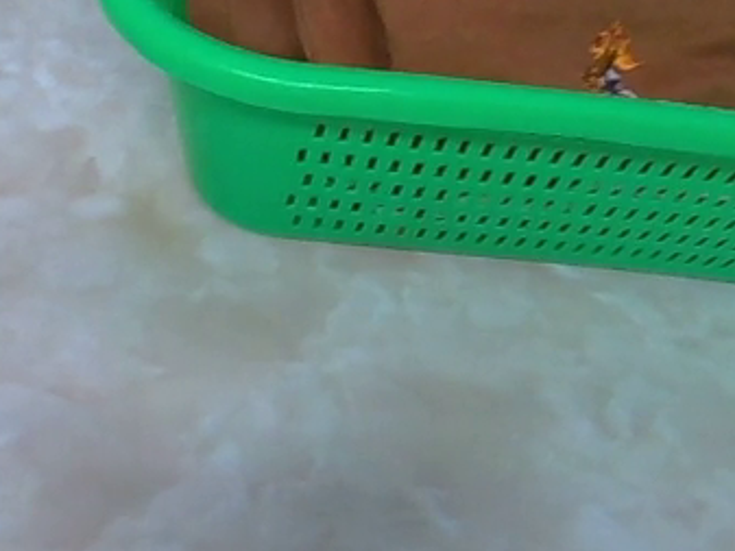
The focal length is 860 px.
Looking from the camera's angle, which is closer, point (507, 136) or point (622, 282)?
point (507, 136)

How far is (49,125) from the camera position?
331mm

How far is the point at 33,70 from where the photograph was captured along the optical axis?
1.151 ft

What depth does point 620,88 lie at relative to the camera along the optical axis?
31.0 cm

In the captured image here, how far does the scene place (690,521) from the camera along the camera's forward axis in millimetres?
277

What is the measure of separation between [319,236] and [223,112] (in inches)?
2.92

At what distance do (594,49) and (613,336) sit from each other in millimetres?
102

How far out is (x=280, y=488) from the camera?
25.2 cm

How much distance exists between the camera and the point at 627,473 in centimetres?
28.4

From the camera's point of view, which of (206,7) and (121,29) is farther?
(206,7)

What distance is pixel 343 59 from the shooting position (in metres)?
0.270

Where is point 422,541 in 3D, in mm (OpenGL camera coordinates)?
(15, -77, -252)

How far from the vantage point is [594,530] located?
0.267 metres

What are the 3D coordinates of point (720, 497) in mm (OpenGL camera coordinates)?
(112, -71, -285)

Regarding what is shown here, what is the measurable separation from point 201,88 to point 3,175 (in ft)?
0.364

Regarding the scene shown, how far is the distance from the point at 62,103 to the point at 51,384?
13.6 cm

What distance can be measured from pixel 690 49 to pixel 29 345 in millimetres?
250

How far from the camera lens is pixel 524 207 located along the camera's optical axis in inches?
11.59

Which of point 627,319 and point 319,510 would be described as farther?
point 627,319

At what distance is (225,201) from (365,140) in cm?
6.4

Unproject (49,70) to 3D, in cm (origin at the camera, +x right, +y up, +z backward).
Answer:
(-13.5, 8.7, -35.2)
